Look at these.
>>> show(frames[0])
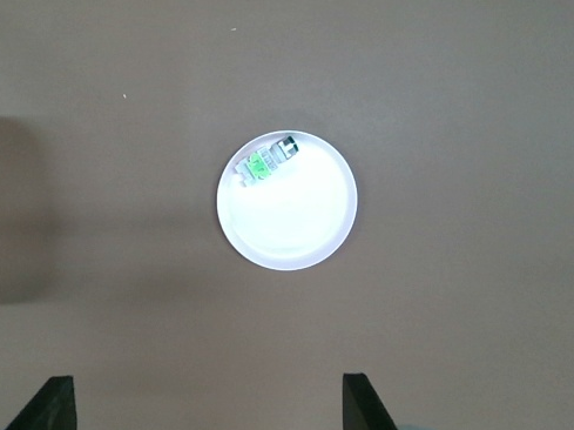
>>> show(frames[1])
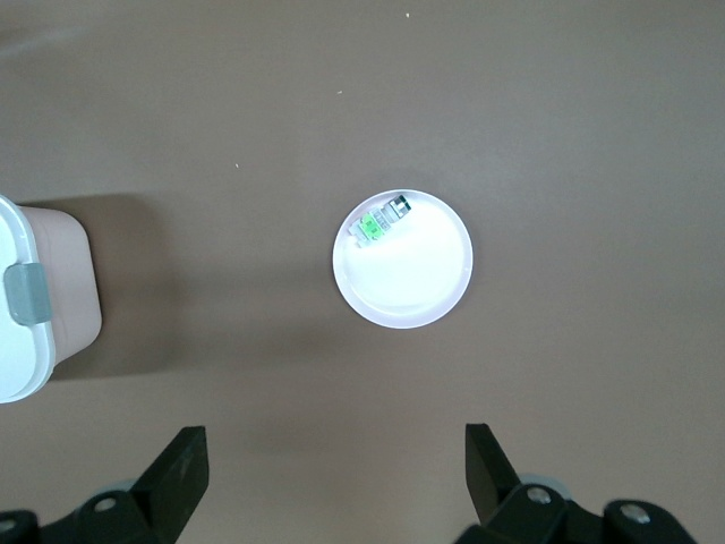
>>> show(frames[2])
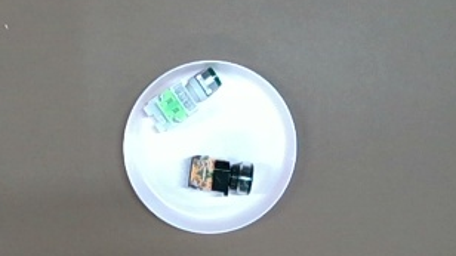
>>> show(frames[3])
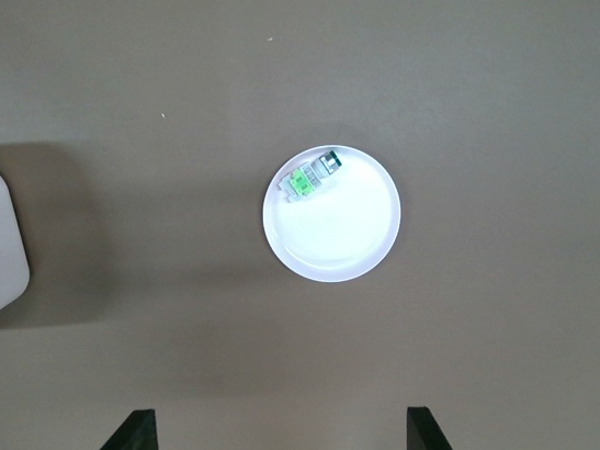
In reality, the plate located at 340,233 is 7.3 inches wide.
